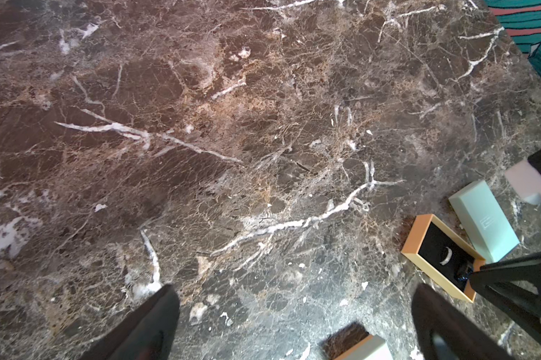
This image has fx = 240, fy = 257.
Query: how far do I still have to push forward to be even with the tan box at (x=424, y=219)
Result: Depth-wise, along the approach, the tan box at (x=424, y=219) lies in front of the fingers by 151 millimeters.
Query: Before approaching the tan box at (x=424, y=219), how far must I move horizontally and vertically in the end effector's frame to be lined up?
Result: Aligning the claw with the tan box at (x=424, y=219) in the end effector's frame takes 148 millimeters to the right and 89 millimeters down.
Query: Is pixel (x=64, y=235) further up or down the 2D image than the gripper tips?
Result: In the 2D image, pixel (x=64, y=235) appears further up.
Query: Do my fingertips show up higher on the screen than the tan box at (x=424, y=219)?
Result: No.
